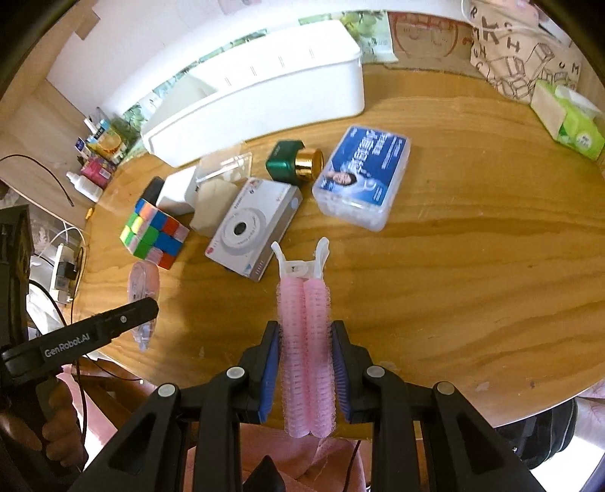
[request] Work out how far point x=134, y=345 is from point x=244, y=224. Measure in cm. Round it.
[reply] 21
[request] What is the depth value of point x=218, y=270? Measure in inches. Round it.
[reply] 8
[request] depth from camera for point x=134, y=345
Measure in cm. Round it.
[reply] 22
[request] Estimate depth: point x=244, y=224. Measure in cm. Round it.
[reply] 19
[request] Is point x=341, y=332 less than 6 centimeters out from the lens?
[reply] no
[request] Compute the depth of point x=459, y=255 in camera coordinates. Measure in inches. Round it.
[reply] 6
